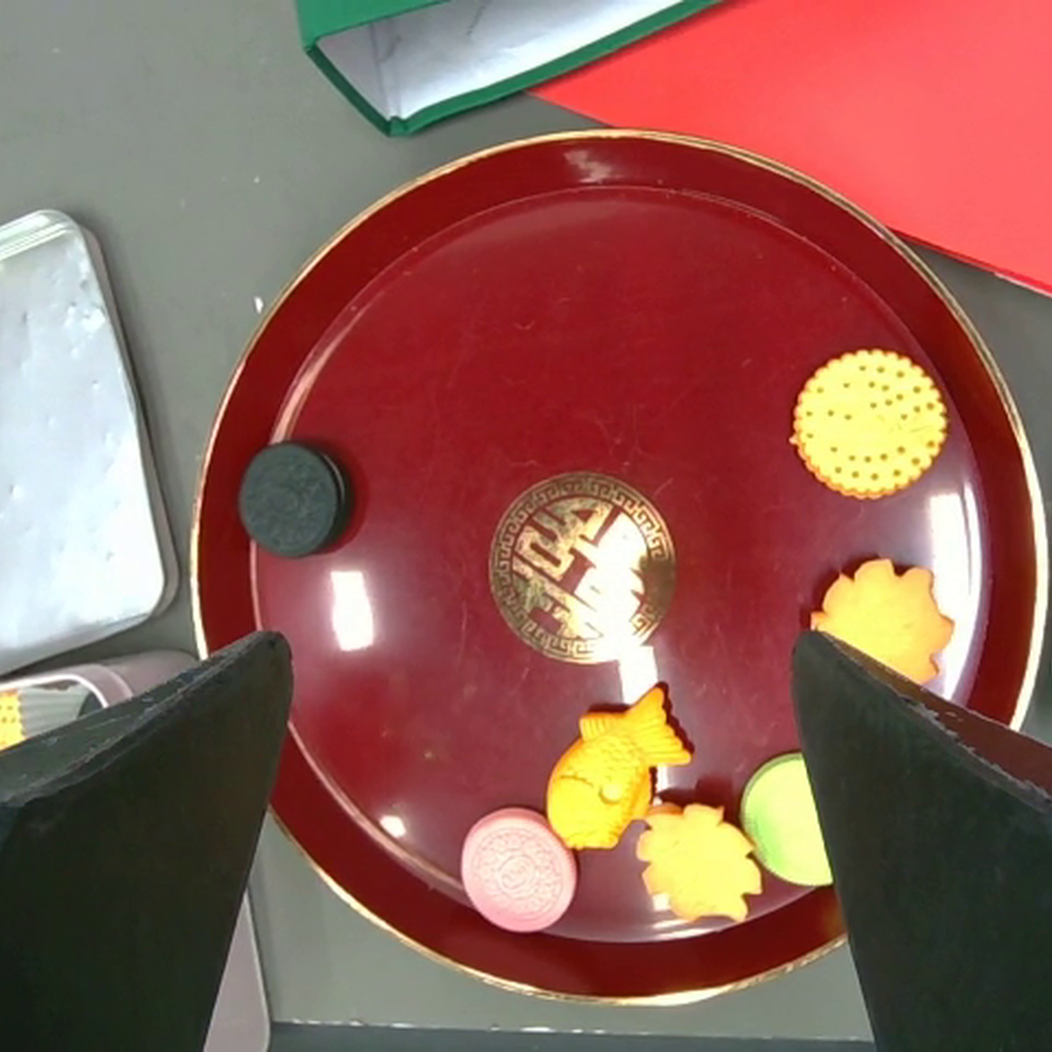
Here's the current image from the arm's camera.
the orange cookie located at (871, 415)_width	0.05 m
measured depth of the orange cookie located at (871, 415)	0.28 m
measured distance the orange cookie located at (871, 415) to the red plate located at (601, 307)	0.10 m
